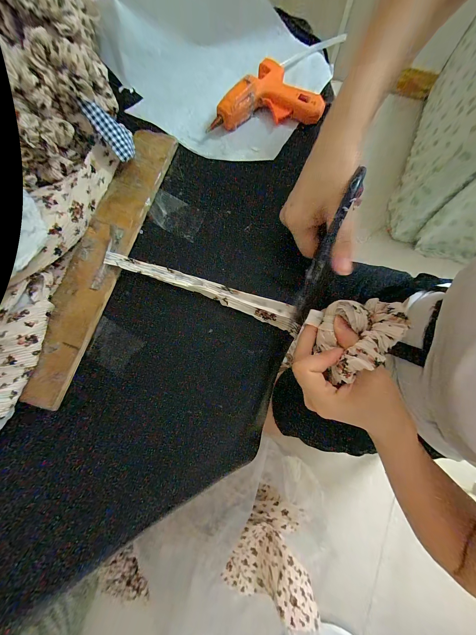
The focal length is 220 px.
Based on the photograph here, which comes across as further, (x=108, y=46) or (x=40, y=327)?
(x=108, y=46)

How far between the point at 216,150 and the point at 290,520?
822 millimetres

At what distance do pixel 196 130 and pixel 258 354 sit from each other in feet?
1.094

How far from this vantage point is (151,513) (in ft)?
0.750

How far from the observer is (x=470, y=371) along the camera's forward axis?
0.201 metres

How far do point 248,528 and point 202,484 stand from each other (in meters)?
0.461

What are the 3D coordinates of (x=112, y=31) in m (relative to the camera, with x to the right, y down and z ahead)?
(-0.175, -0.399, 0.312)

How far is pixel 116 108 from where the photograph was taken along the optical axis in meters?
0.309

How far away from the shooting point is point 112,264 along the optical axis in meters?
0.264

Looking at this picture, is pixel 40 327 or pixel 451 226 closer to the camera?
pixel 40 327

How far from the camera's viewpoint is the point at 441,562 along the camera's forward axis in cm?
24.5

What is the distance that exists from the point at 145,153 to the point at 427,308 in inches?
18.71

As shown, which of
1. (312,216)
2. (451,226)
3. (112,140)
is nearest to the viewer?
(312,216)

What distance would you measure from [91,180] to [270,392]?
0.357 meters

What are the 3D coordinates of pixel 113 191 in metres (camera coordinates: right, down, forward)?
(-0.161, -0.162, 0.289)

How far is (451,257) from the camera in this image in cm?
105.8

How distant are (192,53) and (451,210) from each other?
3.313ft

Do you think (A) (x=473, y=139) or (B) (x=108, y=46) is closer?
(B) (x=108, y=46)

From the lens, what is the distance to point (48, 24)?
248 mm

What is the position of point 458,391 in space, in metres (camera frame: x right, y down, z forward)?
(0.213, 0.071, 0.217)

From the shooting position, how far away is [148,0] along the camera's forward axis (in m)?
0.312

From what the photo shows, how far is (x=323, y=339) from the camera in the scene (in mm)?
220

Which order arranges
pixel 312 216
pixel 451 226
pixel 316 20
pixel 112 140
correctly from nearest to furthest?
1. pixel 312 216
2. pixel 112 140
3. pixel 316 20
4. pixel 451 226
